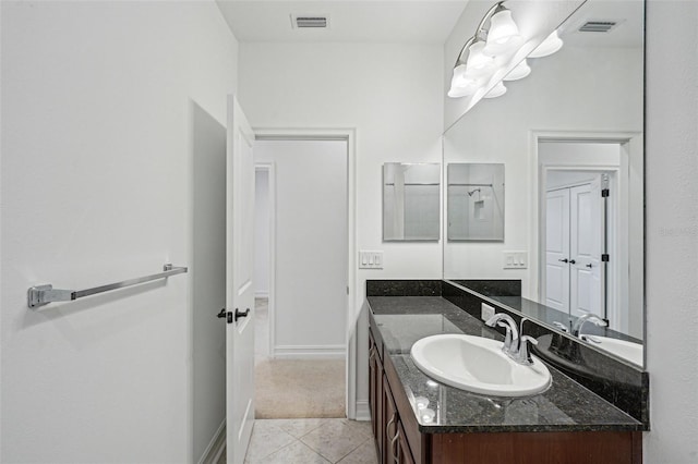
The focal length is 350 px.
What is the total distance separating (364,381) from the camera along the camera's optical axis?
2.48m

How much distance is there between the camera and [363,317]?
2.47 m

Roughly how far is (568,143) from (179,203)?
1.58m

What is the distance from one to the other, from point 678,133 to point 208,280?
6.62ft

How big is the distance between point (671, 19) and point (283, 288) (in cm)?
334

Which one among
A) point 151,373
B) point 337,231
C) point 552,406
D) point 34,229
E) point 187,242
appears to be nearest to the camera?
point 34,229

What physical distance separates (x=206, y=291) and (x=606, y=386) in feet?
5.93

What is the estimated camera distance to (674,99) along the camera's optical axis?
0.84 m

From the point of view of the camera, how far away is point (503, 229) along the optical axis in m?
1.72

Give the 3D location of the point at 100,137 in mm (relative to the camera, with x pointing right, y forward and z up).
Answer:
(-723, 1018, 275)

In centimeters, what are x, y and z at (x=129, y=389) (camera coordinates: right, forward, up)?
(-73, 115, -52)

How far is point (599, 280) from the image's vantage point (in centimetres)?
111

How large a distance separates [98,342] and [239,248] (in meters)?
0.94

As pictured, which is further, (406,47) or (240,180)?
(406,47)

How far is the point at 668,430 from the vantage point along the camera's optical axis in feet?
2.75

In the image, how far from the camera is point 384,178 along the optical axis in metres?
2.45

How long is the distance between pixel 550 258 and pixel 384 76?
170 centimetres

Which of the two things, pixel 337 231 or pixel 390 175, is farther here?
pixel 337 231

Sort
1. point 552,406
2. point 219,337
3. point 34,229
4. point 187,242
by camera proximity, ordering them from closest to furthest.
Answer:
point 34,229, point 552,406, point 187,242, point 219,337

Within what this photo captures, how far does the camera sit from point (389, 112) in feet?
8.05

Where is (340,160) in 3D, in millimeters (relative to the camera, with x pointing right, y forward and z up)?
(-86, 3662, 749)

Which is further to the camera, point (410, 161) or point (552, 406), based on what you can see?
point (410, 161)

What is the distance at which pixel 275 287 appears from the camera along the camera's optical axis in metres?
3.62
